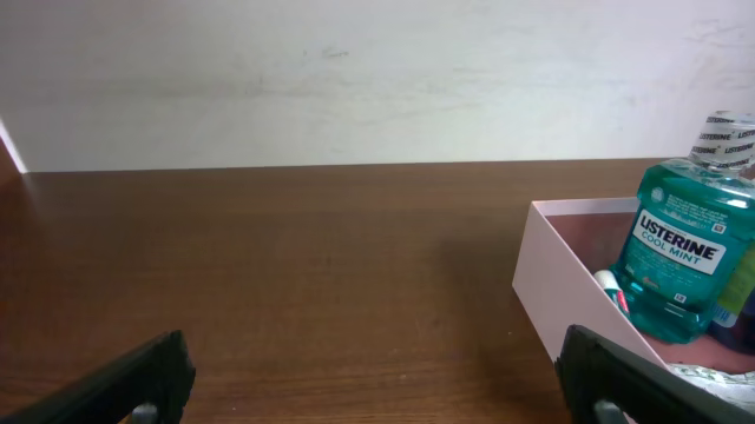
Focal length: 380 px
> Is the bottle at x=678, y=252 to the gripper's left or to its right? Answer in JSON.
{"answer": "right"}
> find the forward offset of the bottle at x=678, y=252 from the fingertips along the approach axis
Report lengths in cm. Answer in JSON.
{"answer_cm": 16.4}
